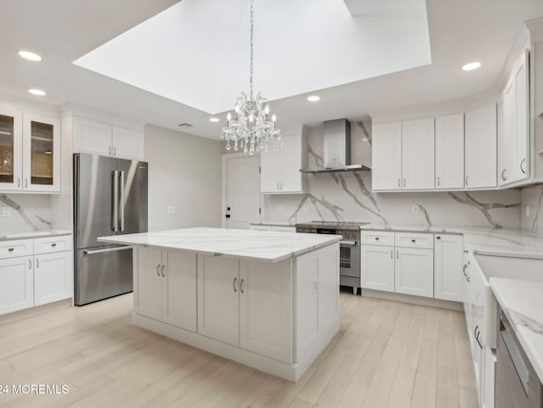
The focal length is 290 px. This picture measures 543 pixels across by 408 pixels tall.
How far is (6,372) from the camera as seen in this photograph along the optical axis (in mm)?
2164

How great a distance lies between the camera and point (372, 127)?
3.97 metres

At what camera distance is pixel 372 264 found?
11.9ft

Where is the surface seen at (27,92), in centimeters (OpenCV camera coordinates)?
(-270, -124, 326)

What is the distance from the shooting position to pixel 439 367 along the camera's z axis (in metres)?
2.11

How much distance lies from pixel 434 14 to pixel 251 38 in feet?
6.57

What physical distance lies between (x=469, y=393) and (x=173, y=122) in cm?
456

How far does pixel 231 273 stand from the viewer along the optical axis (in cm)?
225

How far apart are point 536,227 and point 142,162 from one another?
473 centimetres

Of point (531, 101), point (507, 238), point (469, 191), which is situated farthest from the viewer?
point (469, 191)

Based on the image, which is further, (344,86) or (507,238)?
(344,86)

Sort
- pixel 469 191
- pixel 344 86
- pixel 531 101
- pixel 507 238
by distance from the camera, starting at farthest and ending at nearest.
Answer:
1. pixel 469 191
2. pixel 344 86
3. pixel 507 238
4. pixel 531 101

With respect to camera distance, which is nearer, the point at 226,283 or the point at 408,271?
the point at 226,283

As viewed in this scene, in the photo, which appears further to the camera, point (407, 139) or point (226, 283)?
point (407, 139)

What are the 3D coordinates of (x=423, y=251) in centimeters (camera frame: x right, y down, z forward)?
(179, 56, 334)

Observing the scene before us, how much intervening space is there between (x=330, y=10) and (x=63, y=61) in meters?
2.57

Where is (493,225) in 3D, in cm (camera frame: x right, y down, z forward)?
(274, 26, 348)

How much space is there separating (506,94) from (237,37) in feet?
9.61

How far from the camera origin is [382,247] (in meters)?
3.58

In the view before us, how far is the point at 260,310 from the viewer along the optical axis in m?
2.12

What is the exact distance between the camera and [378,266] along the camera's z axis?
360 centimetres

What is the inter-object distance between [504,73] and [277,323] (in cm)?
303

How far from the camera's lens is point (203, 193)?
5.47 m
